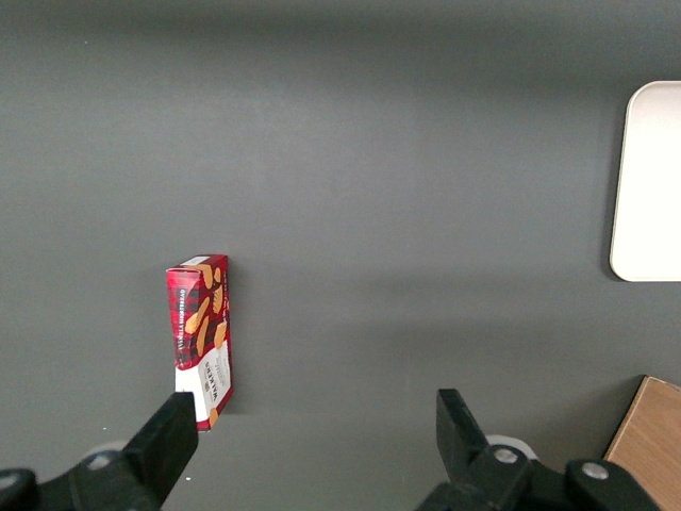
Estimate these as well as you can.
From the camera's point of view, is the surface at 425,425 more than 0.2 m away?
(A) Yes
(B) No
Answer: A
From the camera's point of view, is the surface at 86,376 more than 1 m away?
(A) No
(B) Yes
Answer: A
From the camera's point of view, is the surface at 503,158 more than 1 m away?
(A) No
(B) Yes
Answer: A
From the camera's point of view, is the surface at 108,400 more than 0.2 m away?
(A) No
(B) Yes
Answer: B
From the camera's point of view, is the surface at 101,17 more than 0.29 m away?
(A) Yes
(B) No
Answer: A
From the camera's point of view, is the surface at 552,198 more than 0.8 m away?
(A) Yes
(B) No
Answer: B
